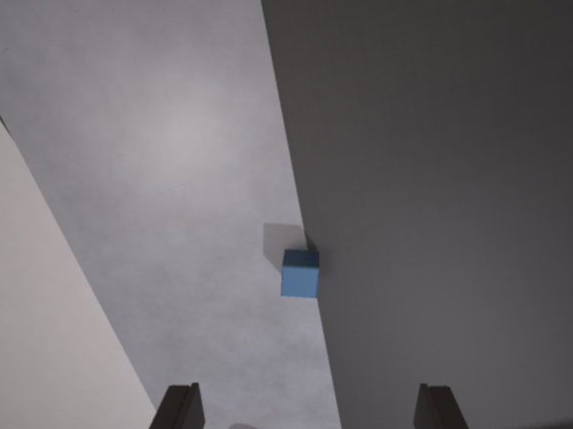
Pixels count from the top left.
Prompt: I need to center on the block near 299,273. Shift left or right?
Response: Left.

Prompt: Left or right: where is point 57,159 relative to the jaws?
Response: Left.

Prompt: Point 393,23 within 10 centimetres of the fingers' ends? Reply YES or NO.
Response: NO.

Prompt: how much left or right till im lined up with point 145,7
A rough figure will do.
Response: Left: 13 centimetres.

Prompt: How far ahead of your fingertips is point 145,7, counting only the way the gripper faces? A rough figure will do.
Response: 23 centimetres.

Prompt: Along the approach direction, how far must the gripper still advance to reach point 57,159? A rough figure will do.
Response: 24 centimetres.

